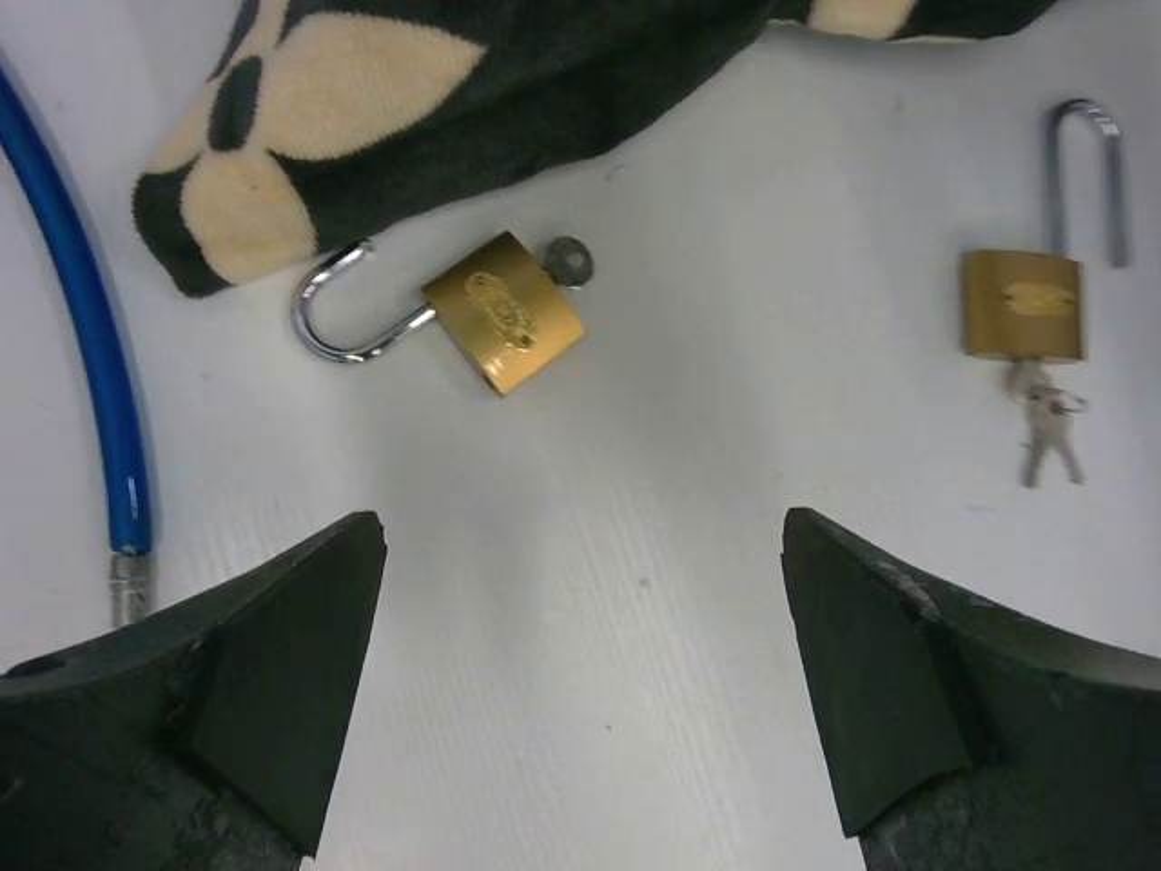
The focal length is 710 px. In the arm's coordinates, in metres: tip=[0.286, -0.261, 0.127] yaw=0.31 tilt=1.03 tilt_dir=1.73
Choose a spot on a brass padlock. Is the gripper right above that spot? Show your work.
Brass padlock: at (501, 307)
Going straight down, the gripper lands at: (510, 526)
Gap right in the picture: about -0.005 m
Gap up in the picture: about 0.076 m
Picture right, in the arm's axes = (cos(yaw), sin(yaw)) = (cos(0.31), sin(0.31)) = (0.952, 0.305)
Picture up, in the arm's axes = (-sin(yaw), cos(yaw)) = (-0.305, 0.952)
Move = gap right * picture right + gap up * picture up = -0.005 * (0.952, 0.305) + 0.076 * (-0.305, 0.952) = (-0.028, 0.071) m
Target = tip + move = (0.286, -0.261) + (-0.028, 0.071) = (0.258, -0.190) m
Distance to move = sqrt((-0.028)^2 + 0.071^2) = 0.076 m
Lined up (within 0.02 m)? 0.076 >= 0.02, so no
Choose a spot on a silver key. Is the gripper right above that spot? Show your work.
Silver key: at (1049, 407)
Going straight down, the gripper lands at: (510, 526)
Gap right in the picture: about 0.242 m
Gap up in the picture: about 0.051 m
Picture right, in the arm's axes = (cos(yaw), sin(yaw)) = (cos(0.31), sin(0.31)) = (0.952, 0.305)
Picture up, in the arm's axes = (-sin(yaw), cos(yaw)) = (-0.305, 0.952)
Move = gap right * picture right + gap up * picture up = 0.242 * (0.952, 0.305) + 0.051 * (-0.305, 0.952) = (0.215, 0.122) m
Target = tip + move = (0.286, -0.261) + (0.215, 0.122) = (0.501, -0.139) m
Distance to move = sqrt(0.215^2 + 0.122^2) = 0.247 m
Lined up (within 0.02 m)? 0.247 >= 0.02, so no
